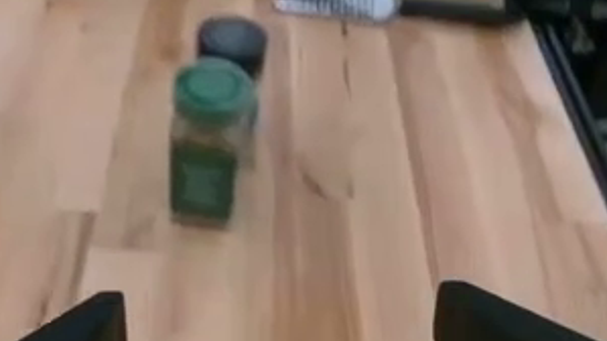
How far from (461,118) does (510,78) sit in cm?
7.9

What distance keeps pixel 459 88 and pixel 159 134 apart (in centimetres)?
26.0

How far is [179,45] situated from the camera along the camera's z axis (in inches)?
22.41

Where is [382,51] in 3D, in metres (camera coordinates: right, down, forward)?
(0.068, -0.104, 0.603)

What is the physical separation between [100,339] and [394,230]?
382 millimetres

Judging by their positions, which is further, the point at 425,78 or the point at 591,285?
the point at 425,78

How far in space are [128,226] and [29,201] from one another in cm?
7.2

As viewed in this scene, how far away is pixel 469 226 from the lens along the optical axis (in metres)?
0.475

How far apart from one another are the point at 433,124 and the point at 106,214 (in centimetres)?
26.8

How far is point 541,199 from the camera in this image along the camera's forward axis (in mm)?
505

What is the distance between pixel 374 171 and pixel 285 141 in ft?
0.231

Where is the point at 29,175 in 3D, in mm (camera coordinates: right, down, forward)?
(-193, 3, 443)

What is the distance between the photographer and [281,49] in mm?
585

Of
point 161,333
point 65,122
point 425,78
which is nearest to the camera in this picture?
point 161,333

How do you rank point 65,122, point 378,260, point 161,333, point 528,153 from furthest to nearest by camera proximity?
point 528,153 → point 65,122 → point 378,260 → point 161,333

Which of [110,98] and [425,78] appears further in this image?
[425,78]

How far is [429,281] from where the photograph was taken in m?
0.437

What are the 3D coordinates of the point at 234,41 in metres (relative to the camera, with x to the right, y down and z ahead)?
(-0.044, -0.079, 0.408)

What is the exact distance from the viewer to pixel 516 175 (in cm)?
51.9

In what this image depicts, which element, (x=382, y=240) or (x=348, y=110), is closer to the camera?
(x=382, y=240)

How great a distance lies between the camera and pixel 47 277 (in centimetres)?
39.0

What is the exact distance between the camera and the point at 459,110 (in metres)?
0.563

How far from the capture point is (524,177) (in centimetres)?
51.8
